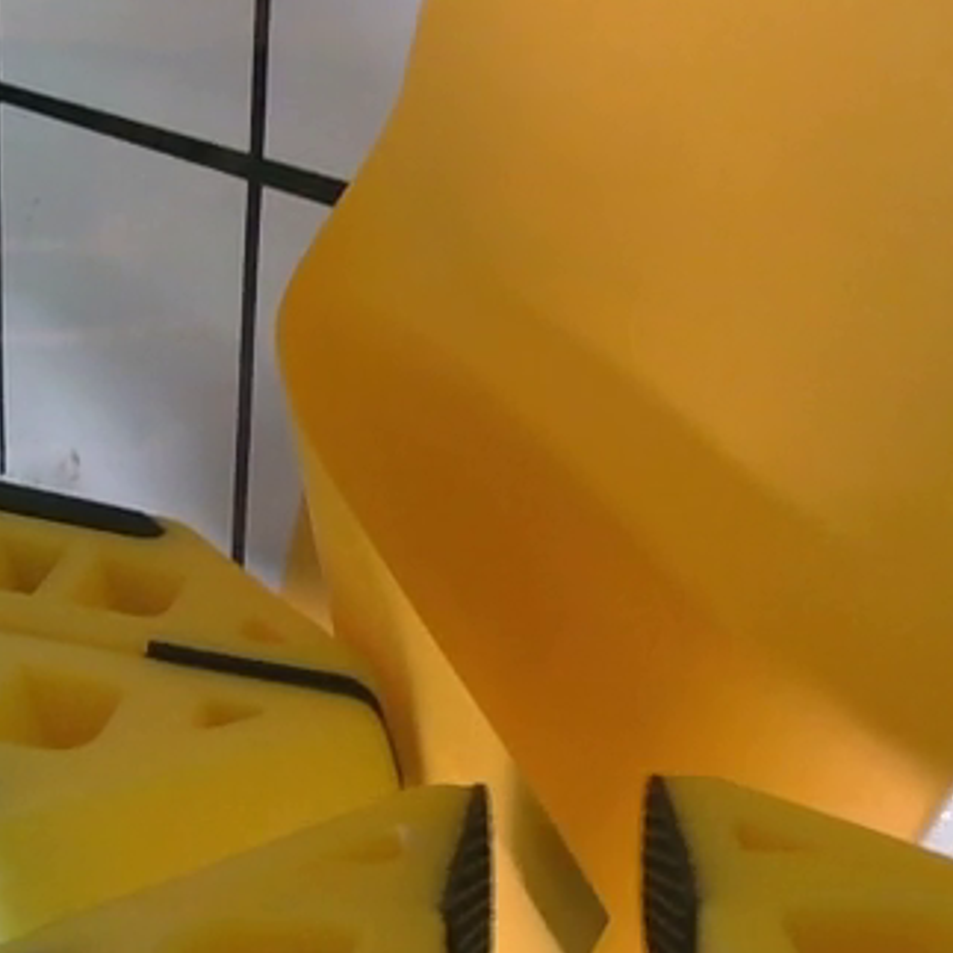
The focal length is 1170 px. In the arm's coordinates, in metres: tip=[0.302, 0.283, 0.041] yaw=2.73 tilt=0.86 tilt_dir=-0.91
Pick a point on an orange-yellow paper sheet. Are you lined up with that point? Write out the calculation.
Orange-yellow paper sheet: pixel (910, 66)
Spot straight below the gripper: (778, 741)
Error right in the image ≈ 0.015 m
Error up in the image ≈ 0.061 m
Image right, in the arm's axes = (cos(yaw), sin(yaw)) = (cos(2.73), sin(2.73)) = (-0.916, 0.400)
Image up, in the arm's axes = (-sin(yaw), cos(yaw)) = (-0.400, -0.916)
Move = error right × image right + error up × image up = 0.015 × (-0.916, 0.400) + 0.061 × (-0.400, -0.916) = (-0.038, -0.050) m
Target = tip + move = (0.302, 0.283) + (-0.038, -0.050) = (0.264, 0.233) m
Distance to move = √((-0.038)² + (-0.050)²) = 0.063 m
Lined up (within 0.02 m)? 0.063 ≥ 0.02, so no
